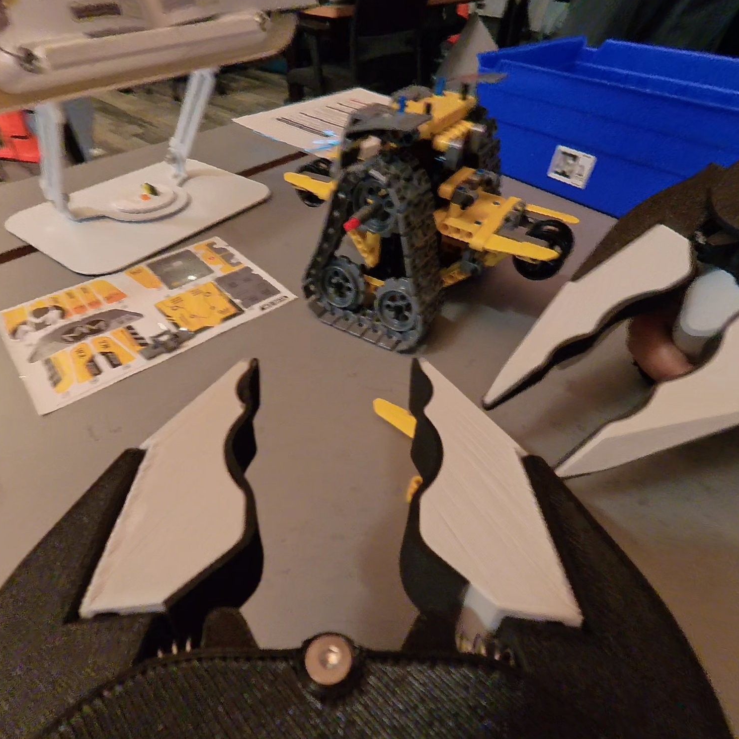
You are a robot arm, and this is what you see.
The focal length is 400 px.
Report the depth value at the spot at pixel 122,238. Roughly 366 millimeters
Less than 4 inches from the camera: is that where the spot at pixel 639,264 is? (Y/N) N
